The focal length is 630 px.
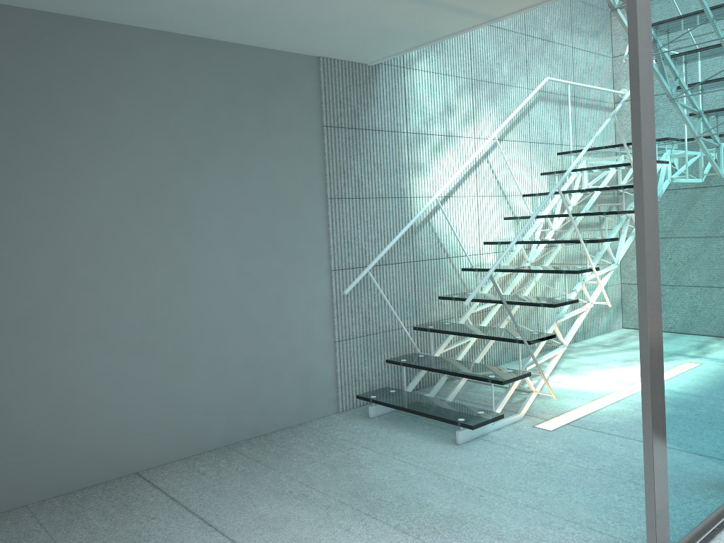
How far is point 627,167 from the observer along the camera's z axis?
4.27 m

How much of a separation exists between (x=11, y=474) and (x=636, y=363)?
3.78 m

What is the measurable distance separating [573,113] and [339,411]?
3196 millimetres

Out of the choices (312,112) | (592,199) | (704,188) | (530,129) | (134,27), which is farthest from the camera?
(530,129)

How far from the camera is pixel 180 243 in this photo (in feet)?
9.69

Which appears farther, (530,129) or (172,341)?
(530,129)

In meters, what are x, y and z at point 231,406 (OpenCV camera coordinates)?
(-0.65, 0.78, 3.12)

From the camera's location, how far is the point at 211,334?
10.0 feet

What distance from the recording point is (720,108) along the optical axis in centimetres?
212

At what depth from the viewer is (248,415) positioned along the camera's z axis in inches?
125

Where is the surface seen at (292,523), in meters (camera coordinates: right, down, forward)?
(-0.25, 0.98, 2.24)

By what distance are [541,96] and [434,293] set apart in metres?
1.91

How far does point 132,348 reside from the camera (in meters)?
2.81

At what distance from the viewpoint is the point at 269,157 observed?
10.7 feet

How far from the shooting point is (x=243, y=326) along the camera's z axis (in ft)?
10.4

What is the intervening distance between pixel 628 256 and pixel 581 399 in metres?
2.44

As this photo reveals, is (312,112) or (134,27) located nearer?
(134,27)

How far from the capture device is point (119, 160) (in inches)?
109

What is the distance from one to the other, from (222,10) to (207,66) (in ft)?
1.39

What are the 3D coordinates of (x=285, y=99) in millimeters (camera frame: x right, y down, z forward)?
(-409, -802, 3340)

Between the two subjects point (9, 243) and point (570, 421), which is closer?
point (9, 243)

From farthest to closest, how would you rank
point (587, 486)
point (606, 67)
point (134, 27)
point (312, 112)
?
point (606, 67)
point (312, 112)
point (134, 27)
point (587, 486)

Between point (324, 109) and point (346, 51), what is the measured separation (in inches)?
13.2
